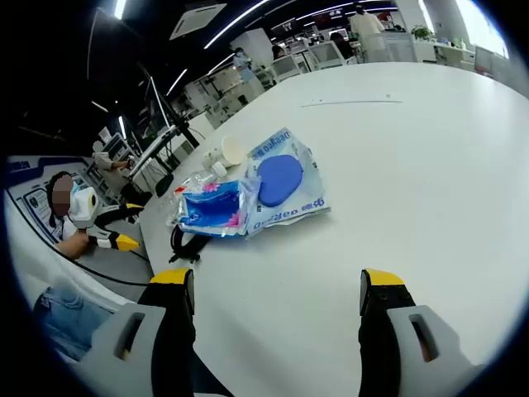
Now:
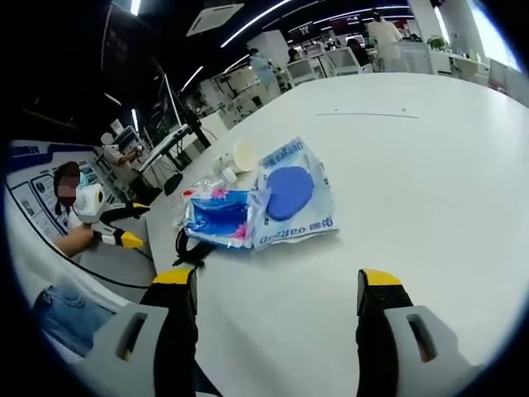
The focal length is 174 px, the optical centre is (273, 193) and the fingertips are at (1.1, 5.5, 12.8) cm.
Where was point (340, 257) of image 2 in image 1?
[334, 236]
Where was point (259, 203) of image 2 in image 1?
[250, 190]
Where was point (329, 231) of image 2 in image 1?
[321, 211]
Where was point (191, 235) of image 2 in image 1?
[185, 229]
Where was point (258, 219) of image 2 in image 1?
[251, 206]
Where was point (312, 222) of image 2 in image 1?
[303, 204]
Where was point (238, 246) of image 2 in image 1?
[232, 234]
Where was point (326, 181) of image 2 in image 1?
[315, 165]
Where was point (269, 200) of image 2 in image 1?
[259, 188]
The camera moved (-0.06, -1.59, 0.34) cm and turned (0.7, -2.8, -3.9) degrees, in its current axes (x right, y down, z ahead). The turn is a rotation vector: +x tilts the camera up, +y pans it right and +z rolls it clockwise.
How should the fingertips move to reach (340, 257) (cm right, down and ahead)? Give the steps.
In image 1: (334, 236)
Lens distortion: too large to triangulate
Estimated depth ≈ 16.5 cm
Right of the camera ≈ 7.0 cm
Down from the camera ≈ 6.8 cm
From the fingertips = (right, down, depth) − fingertips = (7.0, 6.8, 16.5) − (1.1, 5.5, 12.8) = (5.9, 1.3, 3.7) cm
Is that point where the fingertips would close? no
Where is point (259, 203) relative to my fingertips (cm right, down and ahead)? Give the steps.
In image 1: (250, 190)
Lens distortion: too large to triangulate
Estimated depth ≈ 22.8 cm
Right of the camera = (x − centre x) × depth / focal length = (259 − 273) × 22.8 / 174 = -1.8 cm
Down from the camera = (y − centre y) × depth / focal length = (203 − 193) × 22.8 / 174 = 1.3 cm
From the fingertips = (right, down, depth) − fingertips = (-1.8, 1.3, 22.8) − (1.1, 5.5, 12.8) = (-2.9, -4.2, 10.0) cm
Is that point where the fingertips would close? no
